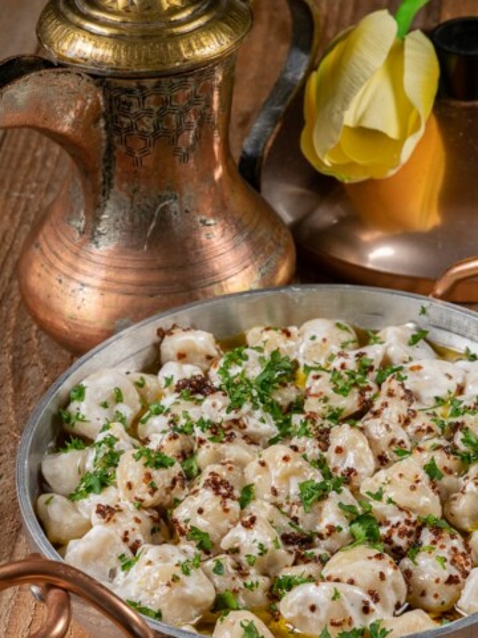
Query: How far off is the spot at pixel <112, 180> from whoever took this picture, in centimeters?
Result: About 75.5 centimeters.
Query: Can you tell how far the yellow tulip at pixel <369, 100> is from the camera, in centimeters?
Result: 79.5 centimeters, roughly.
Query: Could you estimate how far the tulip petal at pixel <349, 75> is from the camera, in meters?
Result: Maybe 0.798 meters.
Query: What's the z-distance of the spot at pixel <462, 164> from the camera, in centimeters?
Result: It's 80.8 centimeters away.
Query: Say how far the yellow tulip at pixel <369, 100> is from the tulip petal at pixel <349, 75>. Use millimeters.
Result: About 12 millimeters.
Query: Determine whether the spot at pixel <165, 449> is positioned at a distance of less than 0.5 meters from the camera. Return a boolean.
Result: false
